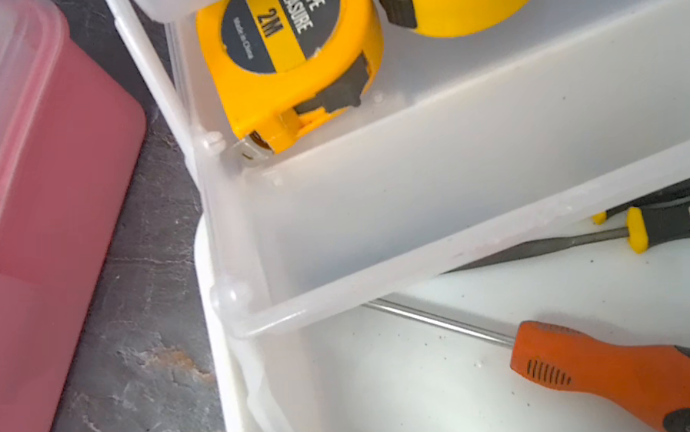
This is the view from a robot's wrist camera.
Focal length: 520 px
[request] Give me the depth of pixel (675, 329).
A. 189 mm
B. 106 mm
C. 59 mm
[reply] A.
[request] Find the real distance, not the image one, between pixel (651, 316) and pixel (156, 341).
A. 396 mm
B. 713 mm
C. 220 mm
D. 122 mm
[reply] C.
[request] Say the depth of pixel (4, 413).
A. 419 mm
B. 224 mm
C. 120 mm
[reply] B.
